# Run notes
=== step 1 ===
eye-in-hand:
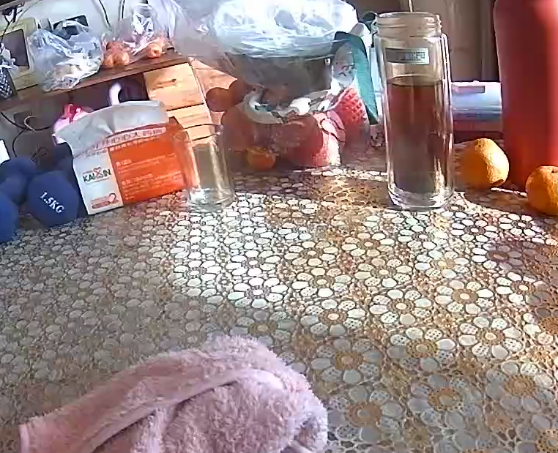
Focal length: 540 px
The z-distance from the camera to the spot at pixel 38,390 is 33 centimetres.
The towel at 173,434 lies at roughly 20 centimetres from the camera.
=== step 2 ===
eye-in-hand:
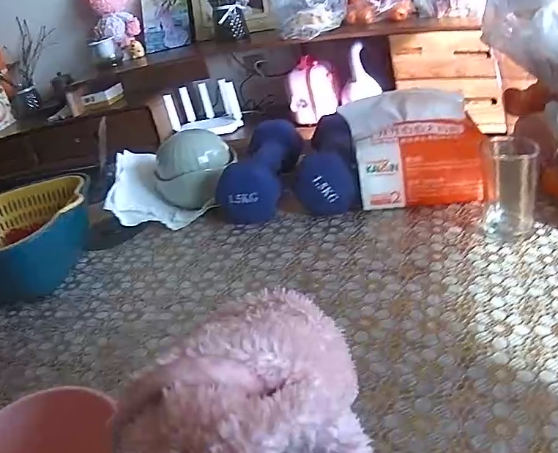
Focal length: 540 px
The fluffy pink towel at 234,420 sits 9 centimetres from the camera.
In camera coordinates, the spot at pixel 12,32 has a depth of 216 centimetres.
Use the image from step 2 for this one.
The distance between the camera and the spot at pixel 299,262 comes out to 47 centimetres.
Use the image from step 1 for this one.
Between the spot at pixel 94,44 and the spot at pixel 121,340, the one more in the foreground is the spot at pixel 121,340.
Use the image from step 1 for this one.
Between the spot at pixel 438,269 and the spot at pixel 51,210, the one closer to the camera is the spot at pixel 438,269.
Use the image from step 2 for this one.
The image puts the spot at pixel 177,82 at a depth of 194 centimetres.
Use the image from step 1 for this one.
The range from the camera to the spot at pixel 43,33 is 154 centimetres.
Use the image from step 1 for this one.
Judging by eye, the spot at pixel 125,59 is 172 centimetres from the camera.
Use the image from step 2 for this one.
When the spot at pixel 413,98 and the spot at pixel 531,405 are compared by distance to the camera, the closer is the spot at pixel 531,405.
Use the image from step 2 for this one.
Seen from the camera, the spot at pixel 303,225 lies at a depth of 53 centimetres.
